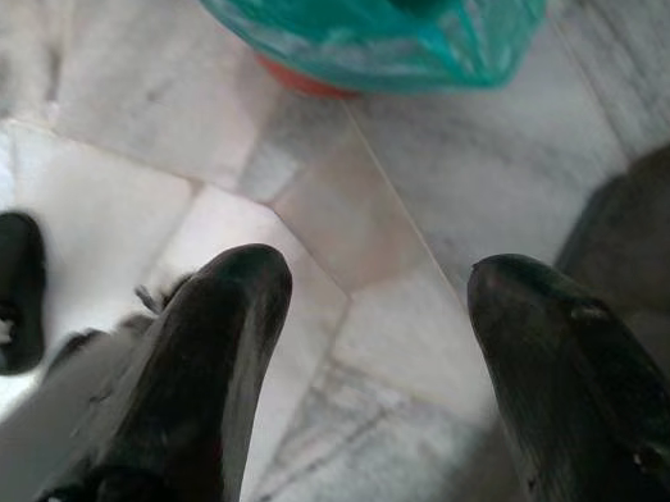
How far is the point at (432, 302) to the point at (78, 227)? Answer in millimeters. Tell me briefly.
The distance from the point at (432, 302) to the point at (78, 227) is 447 mm.
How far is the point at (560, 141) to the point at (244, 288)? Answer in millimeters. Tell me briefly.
The distance from the point at (560, 141) to the point at (244, 288) is 671 mm.
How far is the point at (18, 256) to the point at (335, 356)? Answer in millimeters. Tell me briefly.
The distance from the point at (18, 256) to the point at (335, 356) is 392 mm.
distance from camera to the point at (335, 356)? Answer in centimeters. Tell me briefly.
From the lens, the point at (335, 356) is about 65.2 cm away.
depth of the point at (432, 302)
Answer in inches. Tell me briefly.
In this image, the depth of the point at (432, 302) is roughly 25.8 in.
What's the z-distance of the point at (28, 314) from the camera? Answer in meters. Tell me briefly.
The point at (28, 314) lies at roughly 0.592 m from the camera.
